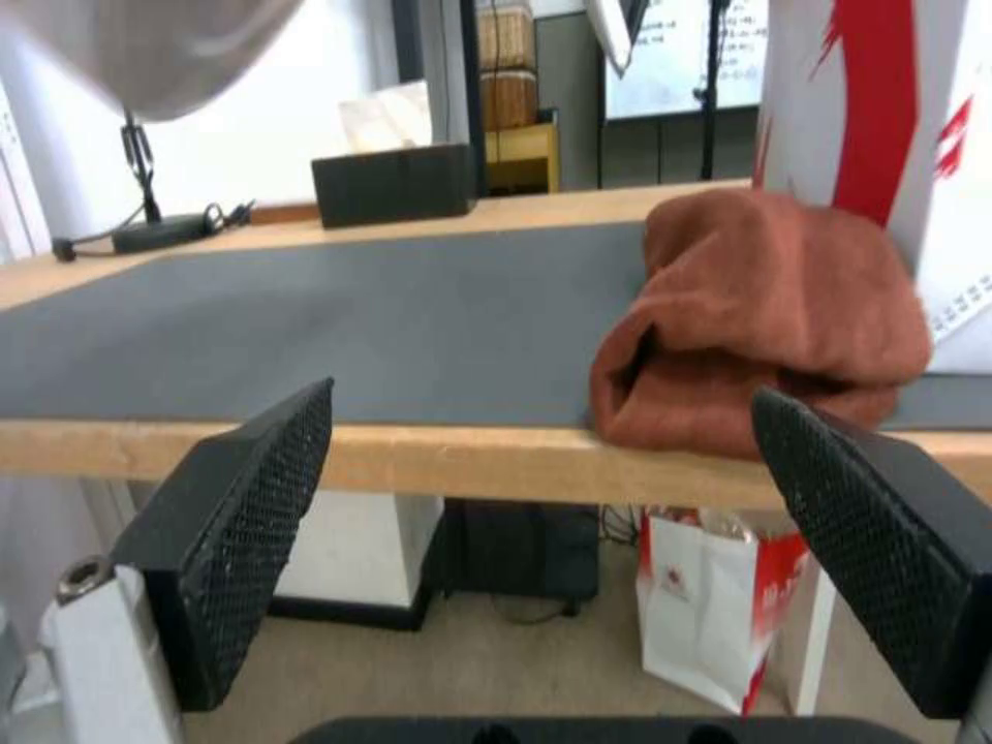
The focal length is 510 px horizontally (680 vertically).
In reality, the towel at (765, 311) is 4.5 inches wide.
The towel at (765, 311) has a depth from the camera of 7.3 inches.
